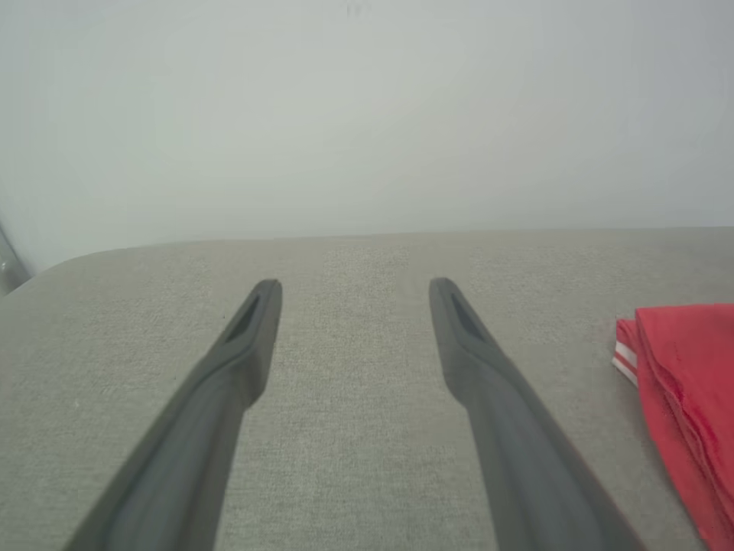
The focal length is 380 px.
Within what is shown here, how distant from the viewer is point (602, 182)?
631mm

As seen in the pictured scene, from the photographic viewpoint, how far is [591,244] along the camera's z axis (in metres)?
0.415

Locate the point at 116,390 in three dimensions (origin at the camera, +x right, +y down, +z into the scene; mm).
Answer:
(-171, 79, 256)

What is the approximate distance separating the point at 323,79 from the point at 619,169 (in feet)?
1.683

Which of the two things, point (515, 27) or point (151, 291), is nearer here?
point (151, 291)

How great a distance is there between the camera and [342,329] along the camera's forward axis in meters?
0.299

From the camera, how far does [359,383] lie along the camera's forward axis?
252 mm

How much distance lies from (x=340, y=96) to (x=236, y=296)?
1.220 feet

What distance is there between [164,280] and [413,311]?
25.5cm

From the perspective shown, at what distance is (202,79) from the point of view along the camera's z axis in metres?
0.550

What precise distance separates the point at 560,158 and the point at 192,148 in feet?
1.995

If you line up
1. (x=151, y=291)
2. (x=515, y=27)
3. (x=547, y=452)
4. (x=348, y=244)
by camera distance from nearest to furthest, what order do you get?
(x=547, y=452) → (x=151, y=291) → (x=348, y=244) → (x=515, y=27)

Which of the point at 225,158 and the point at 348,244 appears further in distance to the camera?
the point at 225,158

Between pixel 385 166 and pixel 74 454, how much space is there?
0.533 metres

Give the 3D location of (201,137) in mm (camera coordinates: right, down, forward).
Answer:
(-266, -223, 596)

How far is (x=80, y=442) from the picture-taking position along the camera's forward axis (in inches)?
8.78

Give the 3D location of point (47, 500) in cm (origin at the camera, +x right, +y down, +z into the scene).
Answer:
(-17.0, 12.0, 19.4)

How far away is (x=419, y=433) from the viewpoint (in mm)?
220

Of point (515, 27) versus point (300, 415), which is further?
point (515, 27)

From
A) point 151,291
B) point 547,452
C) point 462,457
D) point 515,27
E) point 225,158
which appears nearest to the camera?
point 547,452

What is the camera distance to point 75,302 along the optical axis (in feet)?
1.173

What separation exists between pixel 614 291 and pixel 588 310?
1.81 inches

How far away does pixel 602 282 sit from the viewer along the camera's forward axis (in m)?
0.342
